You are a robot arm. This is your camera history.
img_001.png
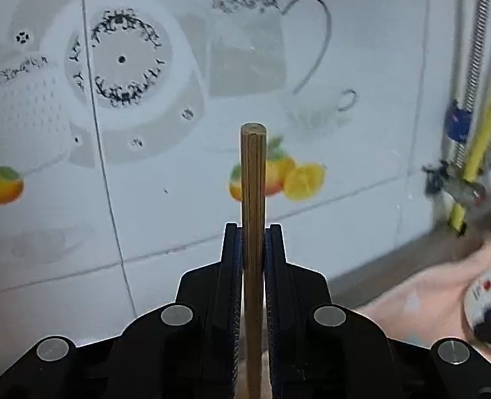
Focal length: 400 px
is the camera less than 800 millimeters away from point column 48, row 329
yep
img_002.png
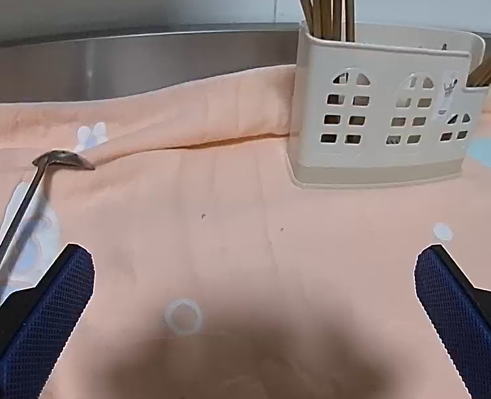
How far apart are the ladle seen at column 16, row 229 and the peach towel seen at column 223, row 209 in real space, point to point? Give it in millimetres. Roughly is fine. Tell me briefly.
I'd say 174 millimeters.
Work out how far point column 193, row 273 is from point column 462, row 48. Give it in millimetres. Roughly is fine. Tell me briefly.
It's about 337 millimeters.
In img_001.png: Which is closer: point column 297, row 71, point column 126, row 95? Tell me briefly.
Point column 126, row 95 is the nearer one.
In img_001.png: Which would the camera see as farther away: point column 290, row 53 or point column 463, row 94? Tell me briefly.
Point column 463, row 94.
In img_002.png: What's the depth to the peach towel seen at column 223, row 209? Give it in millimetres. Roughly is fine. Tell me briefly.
It's 343 millimeters away.
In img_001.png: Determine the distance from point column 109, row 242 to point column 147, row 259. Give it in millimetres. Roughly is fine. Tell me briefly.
Close to 39 millimeters.
